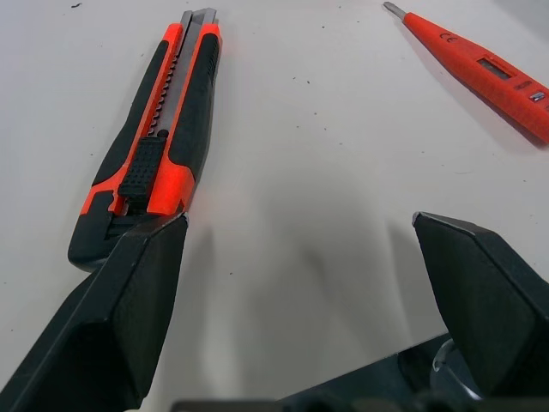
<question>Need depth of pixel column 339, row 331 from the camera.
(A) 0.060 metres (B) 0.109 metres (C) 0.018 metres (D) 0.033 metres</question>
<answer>B</answer>
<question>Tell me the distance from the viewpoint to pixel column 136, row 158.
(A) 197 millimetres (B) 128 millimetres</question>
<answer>B</answer>
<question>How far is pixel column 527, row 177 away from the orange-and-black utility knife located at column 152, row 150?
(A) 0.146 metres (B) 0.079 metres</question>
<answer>A</answer>
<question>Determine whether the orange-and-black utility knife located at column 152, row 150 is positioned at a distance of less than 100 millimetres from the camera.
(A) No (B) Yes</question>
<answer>A</answer>
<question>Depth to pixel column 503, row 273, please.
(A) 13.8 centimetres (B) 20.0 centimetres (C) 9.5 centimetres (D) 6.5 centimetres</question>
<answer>D</answer>
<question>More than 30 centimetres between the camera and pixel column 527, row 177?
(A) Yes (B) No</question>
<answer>B</answer>
